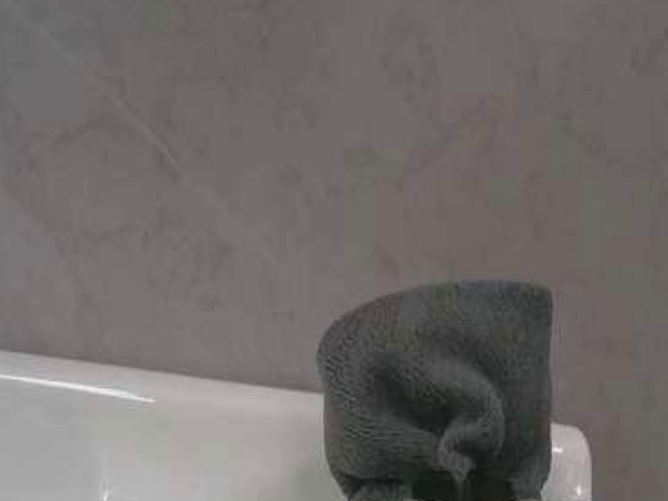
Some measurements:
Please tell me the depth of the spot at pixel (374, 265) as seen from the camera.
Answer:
~12.4 inches
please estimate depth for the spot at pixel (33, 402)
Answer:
~12.2 inches
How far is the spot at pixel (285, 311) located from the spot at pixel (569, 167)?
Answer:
~5.5 inches
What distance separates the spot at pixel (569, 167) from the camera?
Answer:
~11.7 inches
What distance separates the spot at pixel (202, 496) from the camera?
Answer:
~12.0 inches
